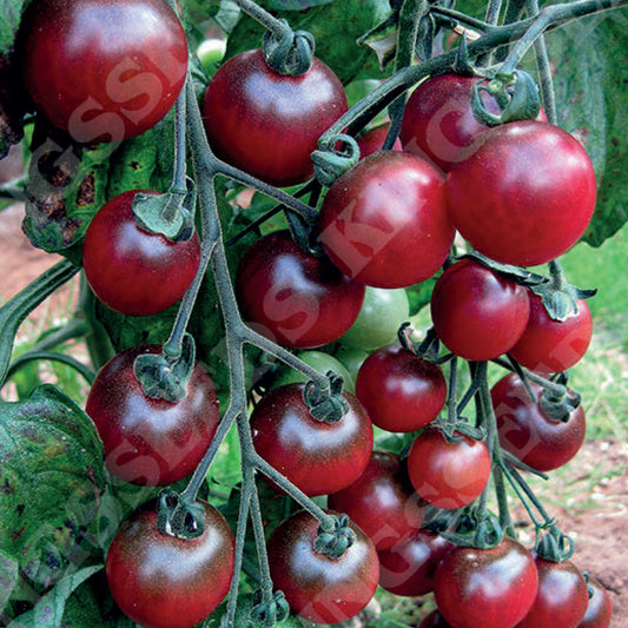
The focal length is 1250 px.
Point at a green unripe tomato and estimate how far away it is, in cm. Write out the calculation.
Location: (321, 367)
Endpoints: (281, 370), (350, 374)
Size in pixels = sqrt((350 - 281)^2 + (374 - 370)^2) = 69 px
Physical size ≈ 2.3 cm
Depth = focal length * physical size / size in pixels = 1250 * 2.3 / 69 = 41.7 cm
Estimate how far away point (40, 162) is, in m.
0.312
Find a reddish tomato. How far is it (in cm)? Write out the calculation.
Location: (522, 193)
Endpoints: (457, 227), (588, 158)
Size in pixels = sqrt((588 - 457)^2 + (227 - 158)^2) = 148 px
Physical size ≈ 3.3 cm
Depth = focal length * physical size / size in pixels = 1250 * 3.3 / 148 = 27.9 cm
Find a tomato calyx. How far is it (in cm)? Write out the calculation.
Location: (166, 371)
Endpoints: (143, 390), (194, 348)
Size in pixels = sqrt((194 - 143)^2 + (390 - 348)^2) = 66 px
Physical size ≈ 1.6 cm
Depth = focal length * physical size / size in pixels = 1250 * 1.6 / 66 = 30.3 cm
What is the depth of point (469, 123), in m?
0.293
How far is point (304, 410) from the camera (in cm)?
32.9
